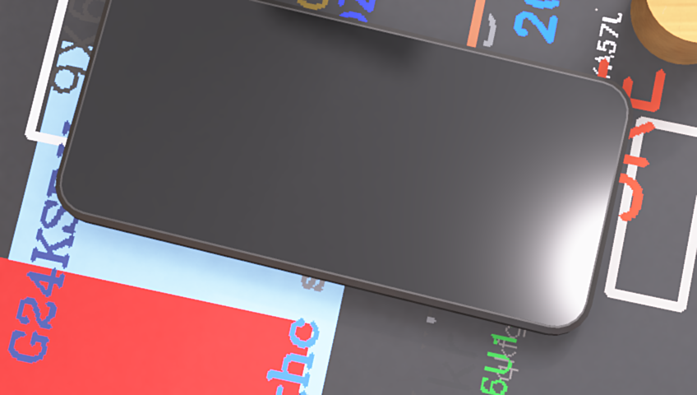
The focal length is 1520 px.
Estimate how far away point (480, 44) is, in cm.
40.8
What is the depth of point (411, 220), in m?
0.393
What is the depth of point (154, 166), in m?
0.396
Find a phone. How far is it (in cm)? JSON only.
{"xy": [350, 155], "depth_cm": 39.6}
